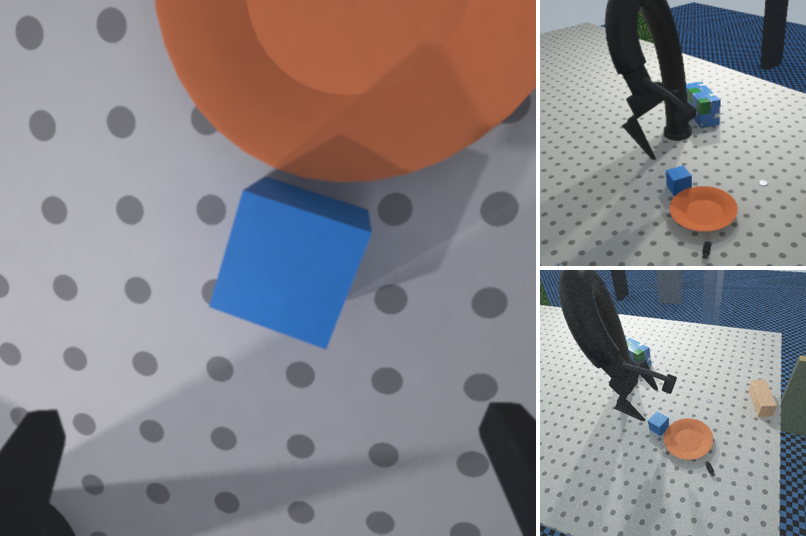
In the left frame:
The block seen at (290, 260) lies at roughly 19.4 cm from the camera.
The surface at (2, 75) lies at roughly 24.3 cm from the camera.
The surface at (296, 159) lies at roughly 21.4 cm from the camera.
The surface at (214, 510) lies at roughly 29.6 cm from the camera.
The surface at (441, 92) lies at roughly 20.6 cm from the camera.
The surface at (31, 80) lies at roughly 24.1 cm from the camera.
